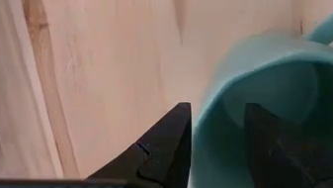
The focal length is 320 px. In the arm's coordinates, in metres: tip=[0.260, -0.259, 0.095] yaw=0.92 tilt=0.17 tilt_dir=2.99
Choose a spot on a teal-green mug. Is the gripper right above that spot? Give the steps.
Teal-green mug: pixel (308, 119)
Where the gripper would land: (222, 60)
Error right in the picture ≈ 0.058 m
Error up in the picture ≈ -0.038 m
Picture right, in the arm's axes = (cos(yaw), sin(yaw)) = (cos(0.92), sin(0.92)) = (0.606, 0.796)
Picture up, in the arm's axes = (-sin(yaw), cos(yaw)) = (-0.796, 0.606)
Move = error right × picture right + error up × picture up = 0.058 × (0.606, 0.796) + (-0.038) × (-0.796, 0.606) = (0.065, 0.023) m
Goal = tip + move = (0.260, -0.259) + (0.065, 0.023) = (0.325, -0.236) m
Distance to move = √(0.065² + 0.023²) = 0.069 m
Lined up (within 0.02 m)? 0.069 ≥ 0.02, so no
